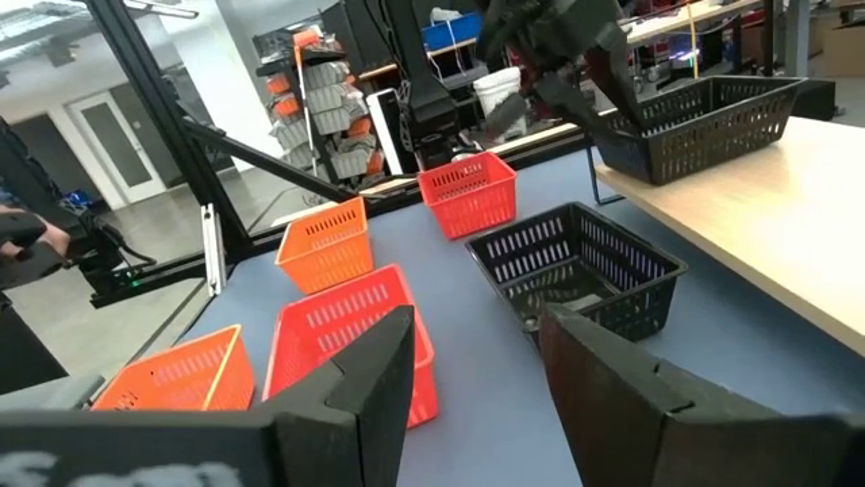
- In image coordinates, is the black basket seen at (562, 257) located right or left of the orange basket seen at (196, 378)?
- Right
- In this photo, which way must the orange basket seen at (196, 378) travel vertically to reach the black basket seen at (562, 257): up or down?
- Up
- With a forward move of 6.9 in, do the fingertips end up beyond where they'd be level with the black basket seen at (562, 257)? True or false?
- False
